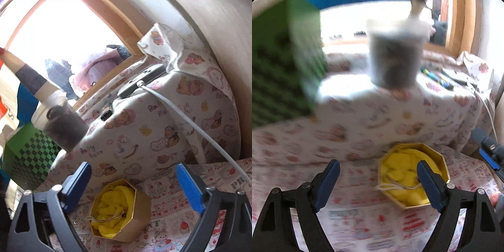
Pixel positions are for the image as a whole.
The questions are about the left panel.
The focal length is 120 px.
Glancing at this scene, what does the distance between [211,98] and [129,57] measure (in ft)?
0.825

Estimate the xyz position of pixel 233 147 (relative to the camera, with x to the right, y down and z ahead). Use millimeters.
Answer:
(233, 45, 175)

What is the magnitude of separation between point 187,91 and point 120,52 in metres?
0.267

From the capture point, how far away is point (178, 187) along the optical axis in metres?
0.169

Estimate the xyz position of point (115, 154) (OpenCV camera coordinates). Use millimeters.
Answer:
(-18, 47, 194)

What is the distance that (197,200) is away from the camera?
0.055 metres

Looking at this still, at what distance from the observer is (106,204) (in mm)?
210

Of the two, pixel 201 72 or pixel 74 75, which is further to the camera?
pixel 74 75

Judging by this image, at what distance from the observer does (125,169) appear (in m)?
0.219

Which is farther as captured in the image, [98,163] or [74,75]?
[74,75]

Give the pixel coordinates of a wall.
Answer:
(251, 77)

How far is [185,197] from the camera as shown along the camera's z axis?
5.67 inches

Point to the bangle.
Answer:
(110,218)

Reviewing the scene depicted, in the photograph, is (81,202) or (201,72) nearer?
(201,72)

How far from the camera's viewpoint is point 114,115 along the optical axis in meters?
0.175

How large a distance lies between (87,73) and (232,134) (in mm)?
410

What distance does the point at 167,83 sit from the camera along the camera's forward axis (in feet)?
0.475

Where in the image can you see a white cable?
(202, 132)

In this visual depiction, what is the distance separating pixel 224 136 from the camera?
0.187m

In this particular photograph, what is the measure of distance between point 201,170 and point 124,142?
144 mm
